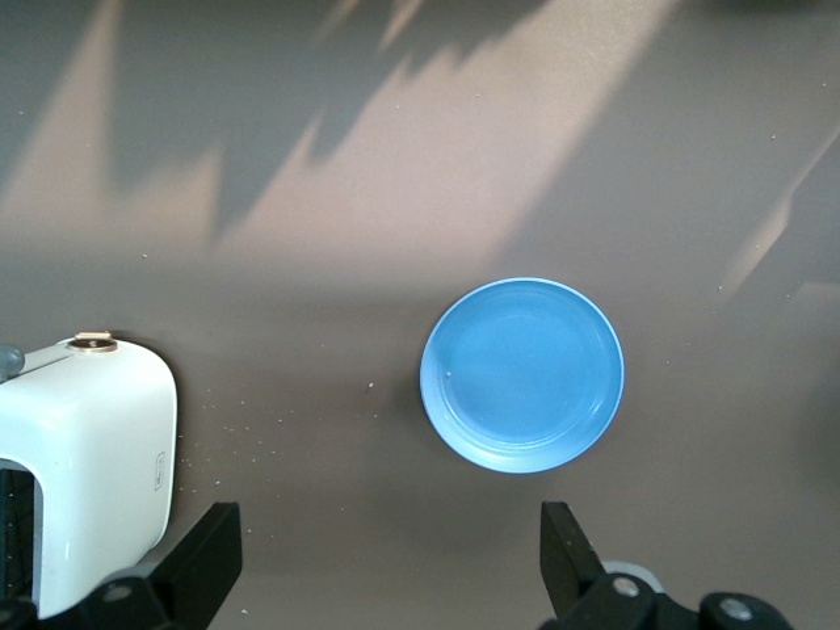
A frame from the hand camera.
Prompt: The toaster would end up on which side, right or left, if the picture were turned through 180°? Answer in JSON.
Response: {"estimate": "right"}

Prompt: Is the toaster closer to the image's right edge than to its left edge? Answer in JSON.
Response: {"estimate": "no"}

